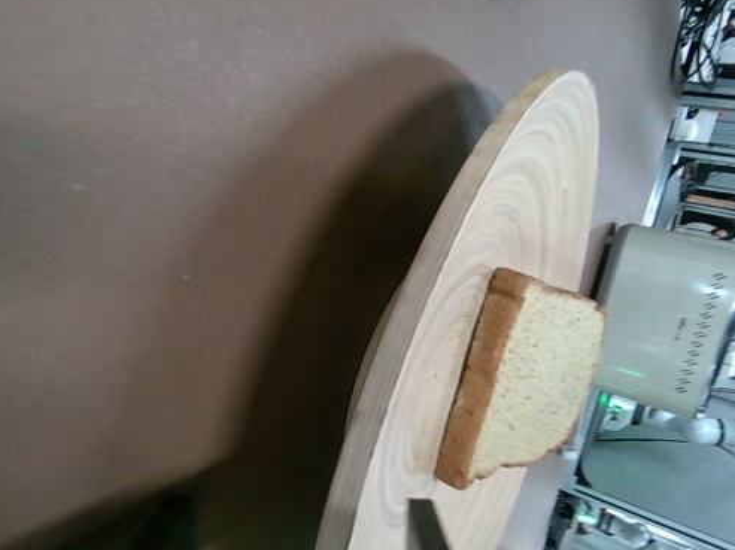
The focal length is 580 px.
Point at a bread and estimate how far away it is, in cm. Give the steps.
Pixel: (524, 389)
Edges: (499, 466), (554, 288)
Size in the image = √((554 - 499)² + (466 - 288)²) = 186 px
Real size ≈ 8.6 cm
Distance = focal length · real size / size in the image = 580 · 8.6 / 186 = 26.8 cm
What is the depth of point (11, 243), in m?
0.091
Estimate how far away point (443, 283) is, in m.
0.169
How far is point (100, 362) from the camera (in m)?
0.112
